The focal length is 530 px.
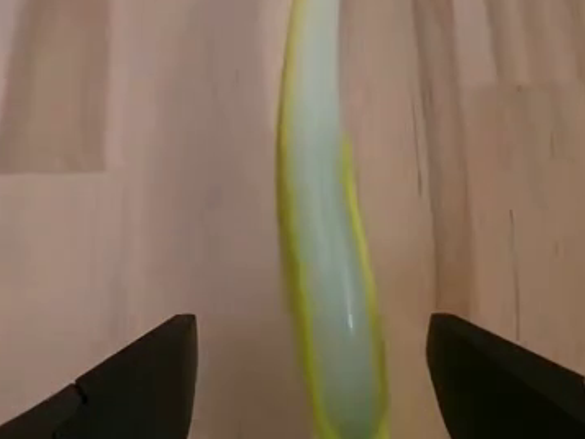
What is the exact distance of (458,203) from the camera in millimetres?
140

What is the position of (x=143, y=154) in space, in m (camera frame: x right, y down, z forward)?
(-0.041, -0.018, 0.144)

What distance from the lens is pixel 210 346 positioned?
133mm

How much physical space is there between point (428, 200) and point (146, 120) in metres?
0.08

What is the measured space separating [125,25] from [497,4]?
0.10m

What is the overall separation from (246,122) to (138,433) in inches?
3.70

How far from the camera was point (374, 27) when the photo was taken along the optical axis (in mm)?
151

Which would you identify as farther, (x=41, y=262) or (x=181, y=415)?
(x=41, y=262)

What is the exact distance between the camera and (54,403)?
2.60 inches

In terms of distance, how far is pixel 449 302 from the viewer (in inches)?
5.30

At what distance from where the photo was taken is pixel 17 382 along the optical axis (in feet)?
0.43

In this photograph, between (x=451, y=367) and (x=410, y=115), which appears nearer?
(x=451, y=367)

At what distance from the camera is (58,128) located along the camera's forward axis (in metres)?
0.15

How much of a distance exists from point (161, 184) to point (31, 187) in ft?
0.12

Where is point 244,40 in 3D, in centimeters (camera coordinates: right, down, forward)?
(-1.4, -5.0, 15.1)

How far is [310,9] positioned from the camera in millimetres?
147
